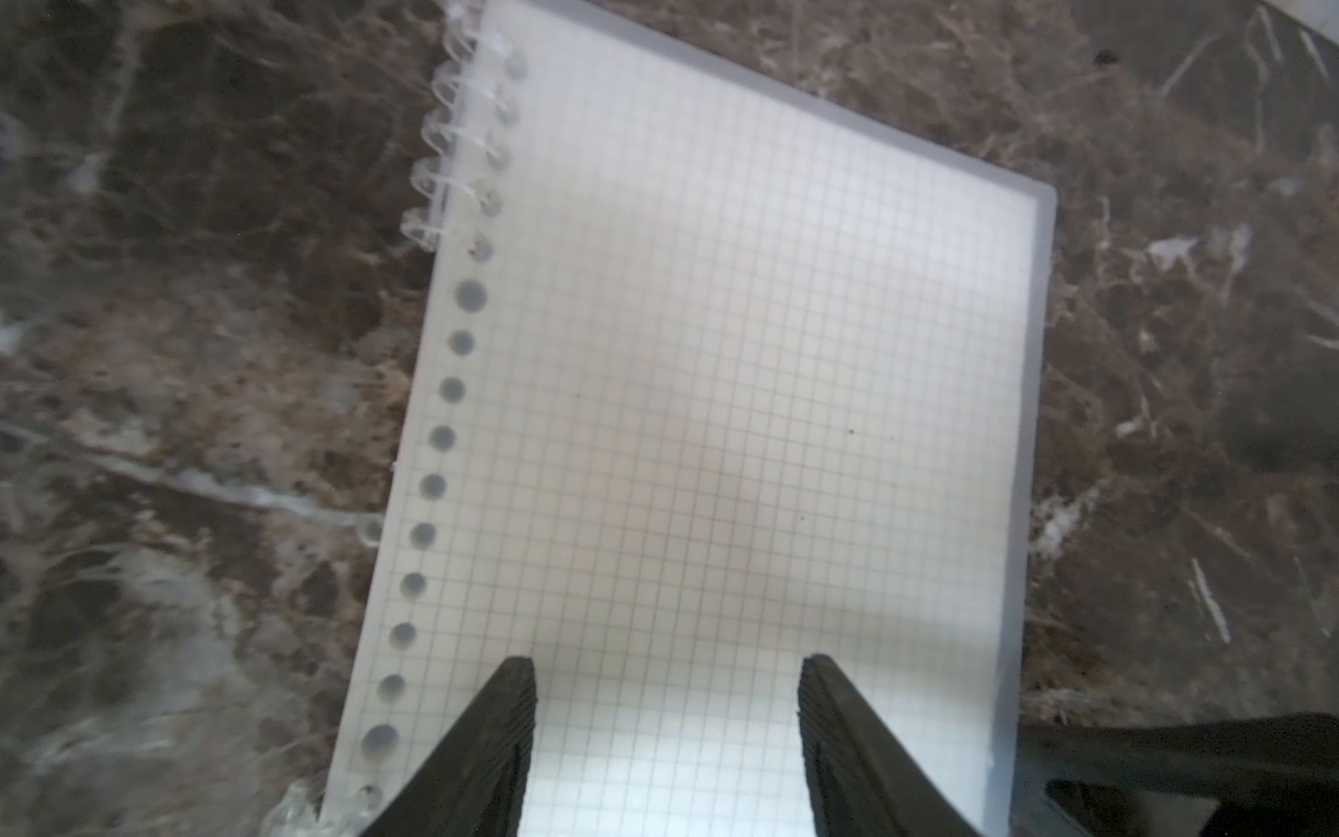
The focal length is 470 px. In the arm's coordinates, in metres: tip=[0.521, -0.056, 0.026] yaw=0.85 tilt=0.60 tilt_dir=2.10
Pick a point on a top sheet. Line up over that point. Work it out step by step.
Top sheet: at (725, 398)
Going straight down, the gripper lands at: (653, 655)
Error right in the image: about 0.019 m
Error up in the image: about 0.056 m
Image right, in the arm's axes = (cos(yaw), sin(yaw)) = (cos(0.85), sin(0.85)) = (0.660, 0.751)
Image up, in the arm's axes = (-sin(yaw), cos(yaw)) = (-0.751, 0.660)
Move = error right * image right + error up * image up = 0.019 * (0.660, 0.751) + 0.056 * (-0.751, 0.660) = (-0.030, 0.051) m
Target = tip + move = (0.521, -0.056) + (-0.030, 0.051) = (0.491, -0.005) m
Distance to move = sqrt((-0.030)^2 + 0.051^2) = 0.059 m
Already lined up (within 0.02 m)? 0.059 >= 0.02, so no
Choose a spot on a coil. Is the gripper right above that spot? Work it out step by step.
Coil: at (434, 128)
Going straight down, the gripper lands at: (653, 655)
Error right in the image: about -0.050 m
Error up in the image: about 0.113 m
Image right, in the arm's axes = (cos(yaw), sin(yaw)) = (cos(0.85), sin(0.85)) = (0.660, 0.751)
Image up, in the arm's axes = (-sin(yaw), cos(yaw)) = (-0.751, 0.660)
Move = error right * image right + error up * image up = -0.050 * (0.660, 0.751) + 0.113 * (-0.751, 0.660) = (-0.118, 0.037) m
Target = tip + move = (0.521, -0.056) + (-0.118, 0.037) = (0.403, -0.019) m
Distance to move = sqrt((-0.118)^2 + 0.037^2) = 0.124 m
Lined up (within 0.02 m)? 0.124 >= 0.02, so no
